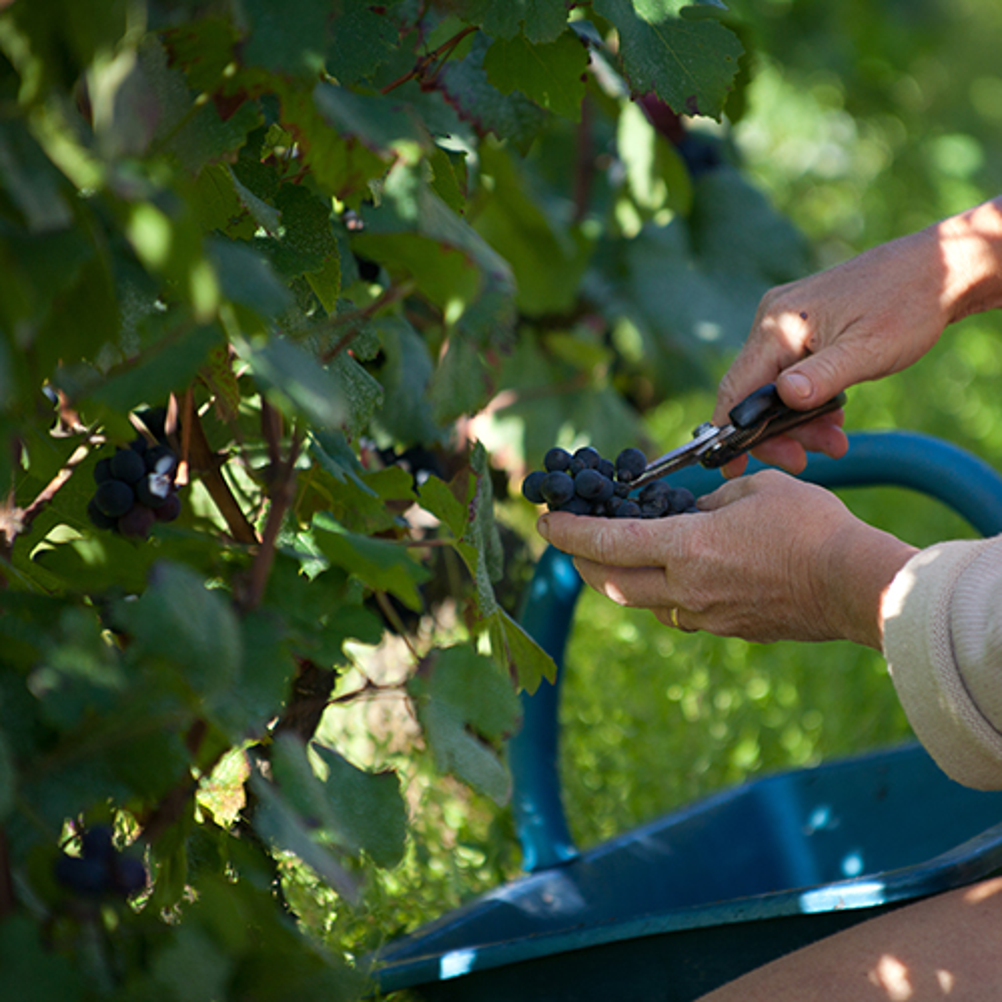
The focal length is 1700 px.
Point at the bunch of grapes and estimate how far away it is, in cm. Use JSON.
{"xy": [604, 485], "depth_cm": 86.1}
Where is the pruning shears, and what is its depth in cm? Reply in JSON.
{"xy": [736, 433], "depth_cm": 94.3}
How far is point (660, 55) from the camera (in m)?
0.79
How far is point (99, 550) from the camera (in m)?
0.69
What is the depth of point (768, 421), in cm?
95.4
